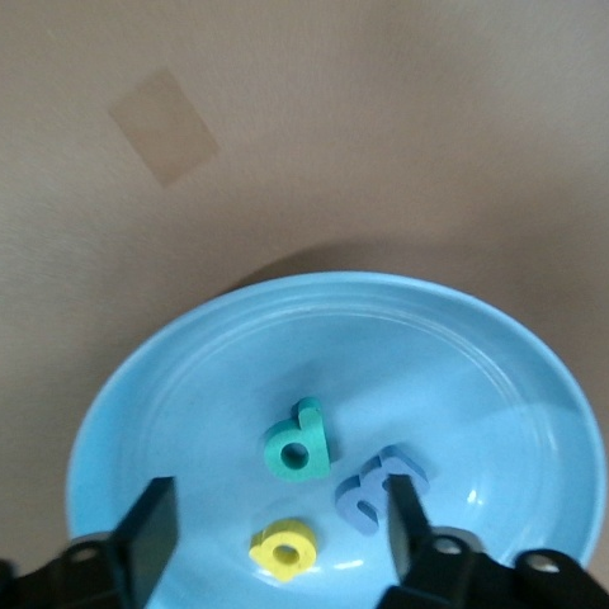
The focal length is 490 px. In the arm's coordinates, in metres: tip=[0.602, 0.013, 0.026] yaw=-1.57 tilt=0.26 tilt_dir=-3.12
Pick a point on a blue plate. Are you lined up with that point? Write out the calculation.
Blue plate: pixel (335, 419)
Going straight down, the gripper lands at: (285, 453)
Error right in the image: about 0.019 m
Error up in the image: about 0.011 m
Image right, in the arm's axes = (cos(yaw), sin(yaw)) = (cos(-1.57), sin(-1.57)) = (0.001, -1.000)
Image up, in the arm's axes = (-sin(yaw), cos(yaw)) = (1.000, 0.001)
Move = error right * image right + error up * image up = 0.019 * (0.001, -1.000) + 0.011 * (1.000, 0.001) = (0.011, -0.019) m
New position = tip + move = (0.602, 0.013) + (0.011, -0.019) = (0.613, -0.006) m
Distance to move = sqrt(0.011^2 + (-0.019)^2) = 0.022 m
Lined up (within 0.02 m)? 0.022 >= 0.02, so no
